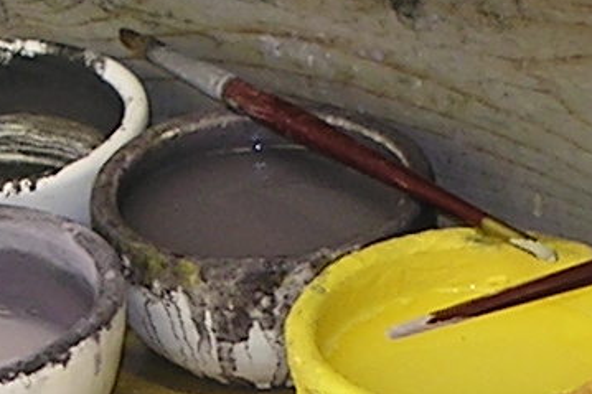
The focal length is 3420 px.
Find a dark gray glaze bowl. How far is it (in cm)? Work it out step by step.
Pixel: (220, 272)
Edge pixels: (127, 302), (421, 150)
Size in pixels = √((421 - 127)² + (302 - 150)²) = 331 px
Actual size ≈ 10.3 cm
Distance from the camera = focal length × actual size / size in pixels = 3420 × 10.3 / 331 = 106.4 cm
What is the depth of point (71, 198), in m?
1.090
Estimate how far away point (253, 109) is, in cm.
107.8
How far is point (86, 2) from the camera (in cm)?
118.3
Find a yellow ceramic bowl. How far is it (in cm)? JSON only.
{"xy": [469, 379], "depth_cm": 103.2}
